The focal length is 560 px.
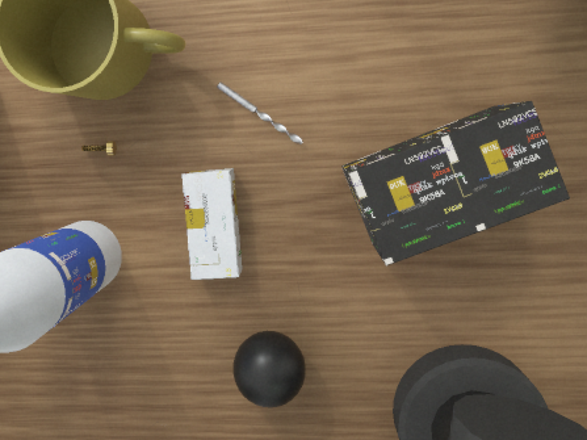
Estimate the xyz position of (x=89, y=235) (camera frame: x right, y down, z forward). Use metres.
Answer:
(-0.159, 0.012, 0.427)

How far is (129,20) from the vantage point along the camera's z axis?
1.247 feet

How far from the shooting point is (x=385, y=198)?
385 mm

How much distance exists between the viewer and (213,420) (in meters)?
0.490

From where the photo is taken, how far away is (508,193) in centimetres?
38.3

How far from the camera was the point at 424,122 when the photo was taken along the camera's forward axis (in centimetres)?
44.9

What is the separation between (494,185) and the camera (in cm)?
38.3

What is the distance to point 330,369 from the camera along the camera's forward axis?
0.481 metres

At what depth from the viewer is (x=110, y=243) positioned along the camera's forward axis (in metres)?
0.450
